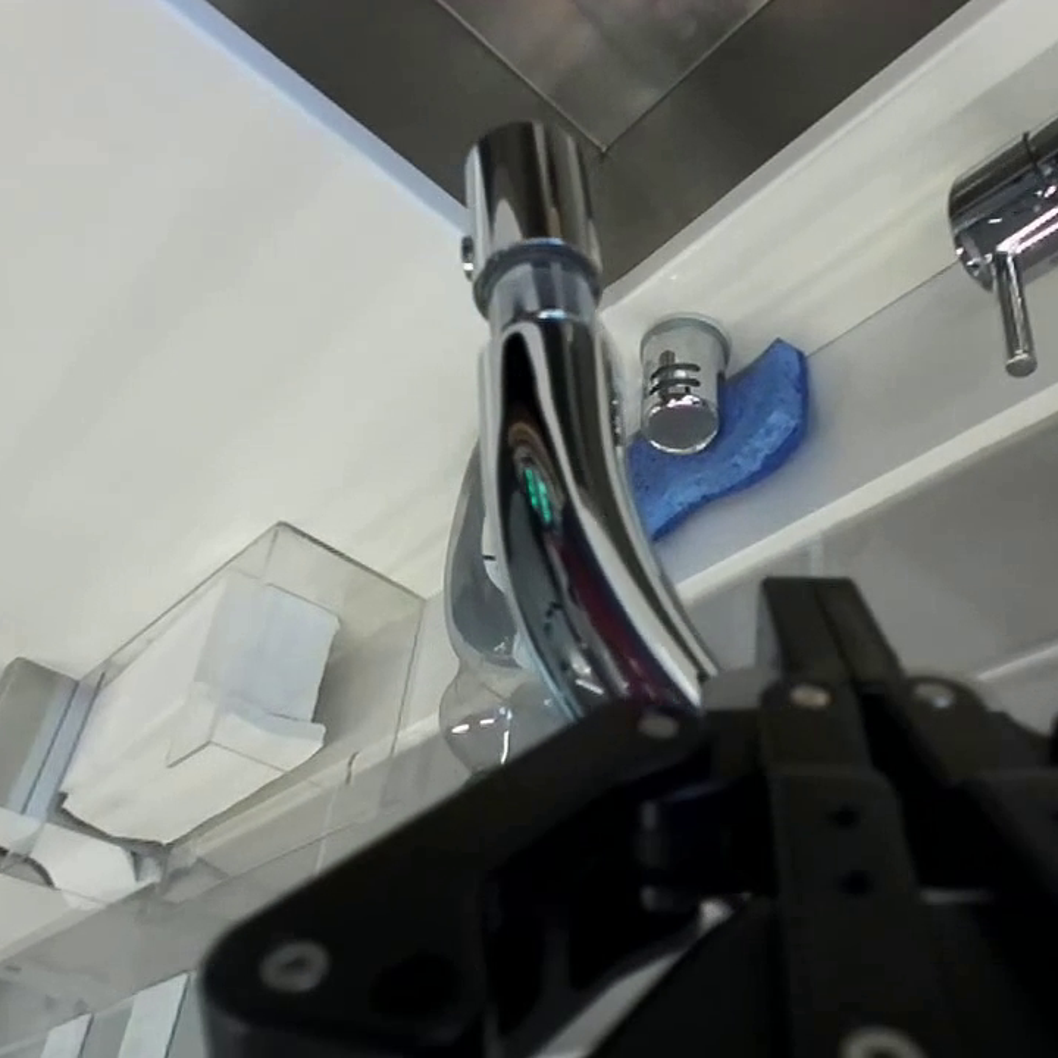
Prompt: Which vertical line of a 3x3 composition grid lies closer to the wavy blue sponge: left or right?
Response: Right.

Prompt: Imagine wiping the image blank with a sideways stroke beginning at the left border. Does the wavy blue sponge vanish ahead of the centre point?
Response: No.

